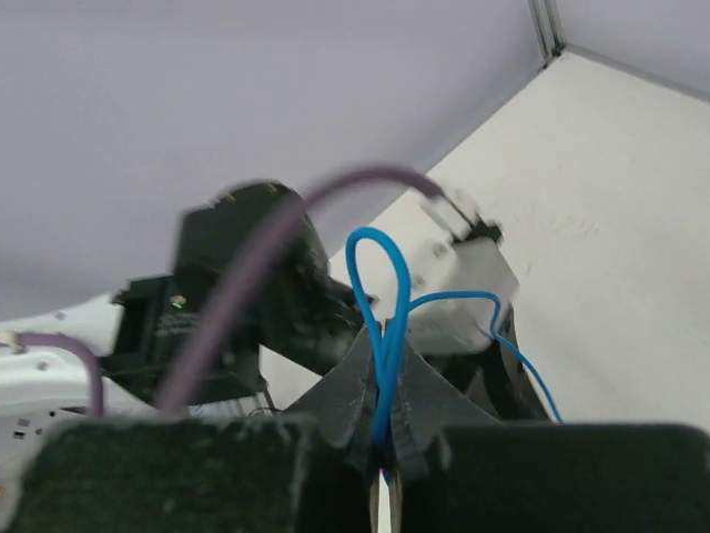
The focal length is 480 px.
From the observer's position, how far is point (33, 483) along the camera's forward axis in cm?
3.3

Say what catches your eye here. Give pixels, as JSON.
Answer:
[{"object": "blue wire", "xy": [366, 250]}]

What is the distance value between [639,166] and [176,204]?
638 mm

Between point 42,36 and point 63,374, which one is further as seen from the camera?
point 42,36

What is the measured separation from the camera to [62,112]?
1.964 feet

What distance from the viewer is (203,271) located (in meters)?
0.231

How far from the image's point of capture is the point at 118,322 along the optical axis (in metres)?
0.292

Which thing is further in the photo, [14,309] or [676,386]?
[14,309]

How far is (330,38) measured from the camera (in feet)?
2.170

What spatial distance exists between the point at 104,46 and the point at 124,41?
0.022 metres

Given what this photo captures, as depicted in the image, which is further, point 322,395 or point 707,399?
point 707,399

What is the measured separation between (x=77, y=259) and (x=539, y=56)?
0.801 meters

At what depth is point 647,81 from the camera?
65.0 cm

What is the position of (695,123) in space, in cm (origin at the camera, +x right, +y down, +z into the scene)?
(43.5, -18.2, 57.9)

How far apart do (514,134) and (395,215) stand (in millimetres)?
223

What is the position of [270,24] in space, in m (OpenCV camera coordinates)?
(-0.108, -0.310, 0.624)

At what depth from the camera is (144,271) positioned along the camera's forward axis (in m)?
0.759

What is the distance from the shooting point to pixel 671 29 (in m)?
0.575
